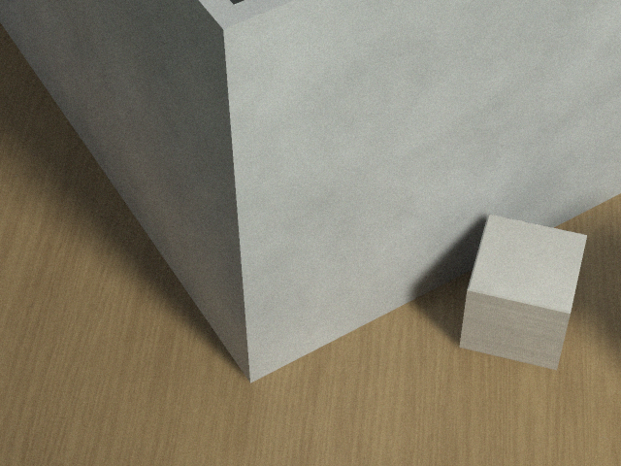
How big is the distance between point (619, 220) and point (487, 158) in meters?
0.116

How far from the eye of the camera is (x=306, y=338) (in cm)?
63.3

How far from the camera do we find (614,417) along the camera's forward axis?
24.41 inches

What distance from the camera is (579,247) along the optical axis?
62.4cm

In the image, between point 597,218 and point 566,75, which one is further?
point 597,218

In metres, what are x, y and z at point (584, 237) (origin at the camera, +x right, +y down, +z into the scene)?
(0.126, 0.002, 0.627)

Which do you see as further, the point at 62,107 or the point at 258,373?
the point at 62,107

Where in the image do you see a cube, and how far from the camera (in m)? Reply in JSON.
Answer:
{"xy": [522, 291], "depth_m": 0.608}

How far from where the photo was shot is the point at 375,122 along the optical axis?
1.795ft

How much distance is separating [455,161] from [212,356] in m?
0.149

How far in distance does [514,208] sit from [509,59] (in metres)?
0.108

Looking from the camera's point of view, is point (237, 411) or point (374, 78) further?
point (237, 411)

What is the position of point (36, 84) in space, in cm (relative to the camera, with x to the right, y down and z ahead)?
(-15.3, -8.3, 75.9)

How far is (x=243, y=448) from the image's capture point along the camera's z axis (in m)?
0.612

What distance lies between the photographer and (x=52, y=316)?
25.92 inches

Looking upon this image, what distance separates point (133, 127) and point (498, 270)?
0.179 metres

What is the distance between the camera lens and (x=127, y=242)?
2.255 feet

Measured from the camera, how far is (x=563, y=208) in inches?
26.87
